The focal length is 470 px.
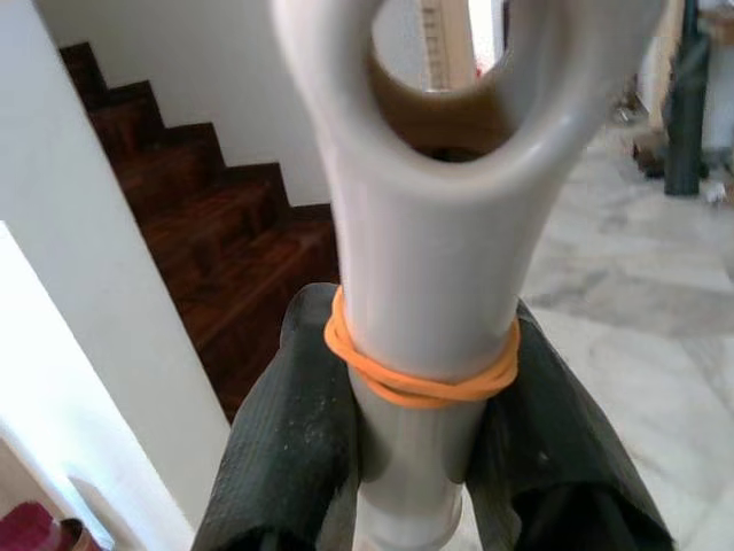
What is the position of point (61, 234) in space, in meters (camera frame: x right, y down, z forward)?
(-0.351, -0.043, 0.528)

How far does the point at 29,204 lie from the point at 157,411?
31.3cm

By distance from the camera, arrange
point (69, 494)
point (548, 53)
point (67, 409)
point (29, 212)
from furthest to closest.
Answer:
1. point (69, 494)
2. point (67, 409)
3. point (29, 212)
4. point (548, 53)

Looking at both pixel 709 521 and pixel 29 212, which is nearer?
pixel 29 212

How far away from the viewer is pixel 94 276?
56.3 centimetres

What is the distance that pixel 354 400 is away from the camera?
64 mm

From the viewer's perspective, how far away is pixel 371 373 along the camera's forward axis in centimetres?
5.8

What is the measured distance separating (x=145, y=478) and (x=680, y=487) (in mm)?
937

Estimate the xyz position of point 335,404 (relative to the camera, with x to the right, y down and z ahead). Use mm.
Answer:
(-5, 17, 61)

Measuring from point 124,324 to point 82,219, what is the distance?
0.460ft

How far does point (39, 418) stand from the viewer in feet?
2.41

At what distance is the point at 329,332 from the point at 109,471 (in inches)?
33.14

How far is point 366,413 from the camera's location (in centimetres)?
6.3

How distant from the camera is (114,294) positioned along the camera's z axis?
0.59 metres

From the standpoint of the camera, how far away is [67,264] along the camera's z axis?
1.759ft

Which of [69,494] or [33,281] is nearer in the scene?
[33,281]

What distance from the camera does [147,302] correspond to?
62.7 centimetres

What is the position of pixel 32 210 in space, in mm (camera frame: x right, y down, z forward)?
(-365, -67, 503)

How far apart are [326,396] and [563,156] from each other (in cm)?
4.2

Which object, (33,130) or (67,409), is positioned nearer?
(33,130)

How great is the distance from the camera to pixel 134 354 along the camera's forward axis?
615 mm

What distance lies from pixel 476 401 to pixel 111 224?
0.62 metres

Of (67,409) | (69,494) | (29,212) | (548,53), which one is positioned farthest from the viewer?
(69,494)
